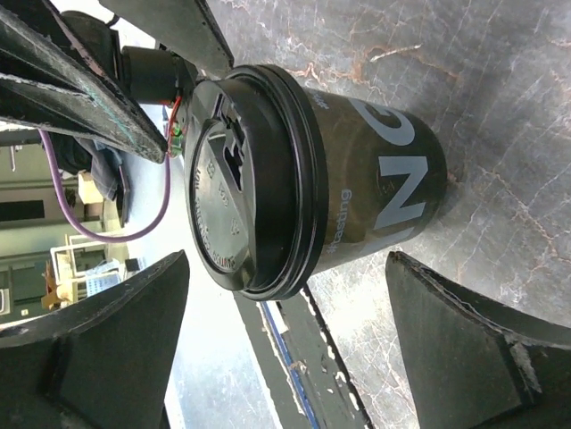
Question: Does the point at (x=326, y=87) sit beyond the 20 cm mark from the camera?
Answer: yes

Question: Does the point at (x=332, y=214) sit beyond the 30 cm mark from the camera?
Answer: no

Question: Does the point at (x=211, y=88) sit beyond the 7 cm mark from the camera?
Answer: yes

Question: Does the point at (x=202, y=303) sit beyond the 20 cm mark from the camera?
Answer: yes

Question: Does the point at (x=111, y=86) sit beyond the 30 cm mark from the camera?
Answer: no

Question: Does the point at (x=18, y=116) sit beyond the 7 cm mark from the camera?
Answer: yes

